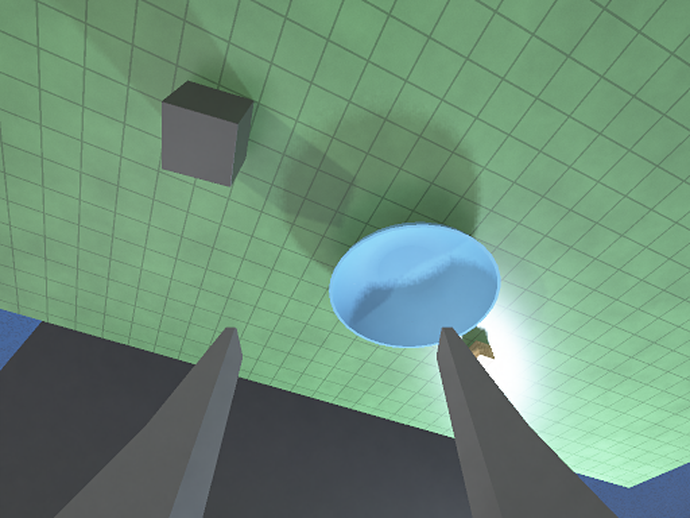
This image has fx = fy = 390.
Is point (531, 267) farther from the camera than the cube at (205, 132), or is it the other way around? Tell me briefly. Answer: Of point (531, 267) and the cube at (205, 132), the more remote from the camera is point (531, 267).
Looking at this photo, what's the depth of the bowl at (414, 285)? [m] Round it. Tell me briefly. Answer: Along the camera's viewing axis, the bowl at (414, 285) is 0.44 metres out.
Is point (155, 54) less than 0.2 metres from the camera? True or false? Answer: false
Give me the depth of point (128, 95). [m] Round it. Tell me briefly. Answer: The z-distance from the camera to point (128, 95) is 0.32 metres.
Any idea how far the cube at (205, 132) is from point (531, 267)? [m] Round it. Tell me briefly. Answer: The straight-line distance between the cube at (205, 132) and point (531, 267) is 0.35 metres.
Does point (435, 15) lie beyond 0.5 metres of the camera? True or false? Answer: false
